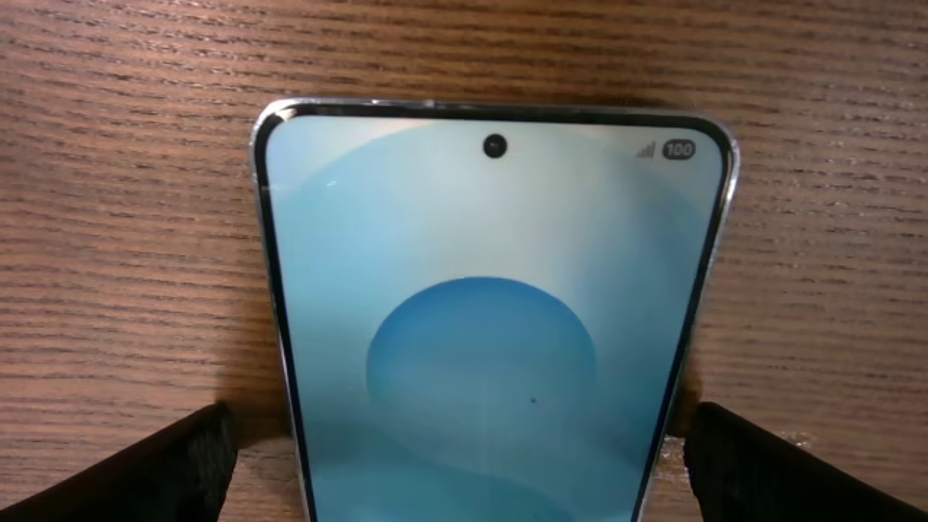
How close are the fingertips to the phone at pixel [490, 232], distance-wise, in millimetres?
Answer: 44
